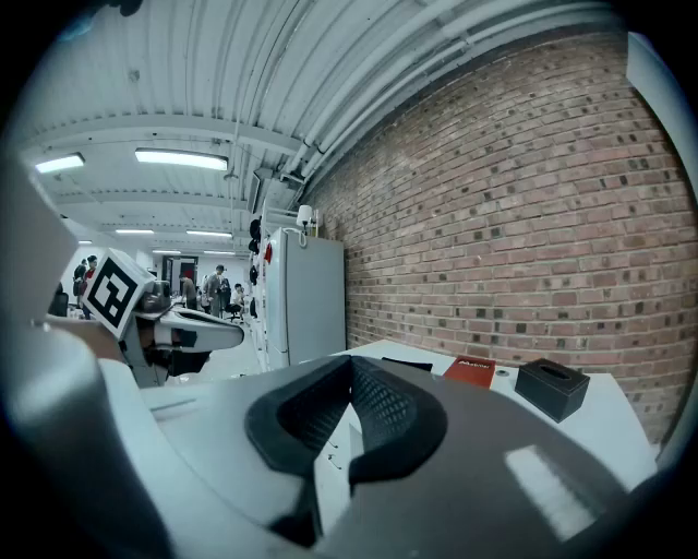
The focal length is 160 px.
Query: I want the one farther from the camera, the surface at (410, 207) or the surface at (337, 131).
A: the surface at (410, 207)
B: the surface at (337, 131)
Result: B
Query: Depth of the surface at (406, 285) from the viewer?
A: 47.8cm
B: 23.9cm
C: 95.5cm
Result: C
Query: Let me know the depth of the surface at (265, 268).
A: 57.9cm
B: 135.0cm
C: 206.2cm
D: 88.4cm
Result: B
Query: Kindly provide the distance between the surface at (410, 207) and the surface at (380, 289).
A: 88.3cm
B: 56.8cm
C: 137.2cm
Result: B
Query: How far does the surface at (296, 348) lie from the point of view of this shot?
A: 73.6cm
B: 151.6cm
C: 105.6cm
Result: C
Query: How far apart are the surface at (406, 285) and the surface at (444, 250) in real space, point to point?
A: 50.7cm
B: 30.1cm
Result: B
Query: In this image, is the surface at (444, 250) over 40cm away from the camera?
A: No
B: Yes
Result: B
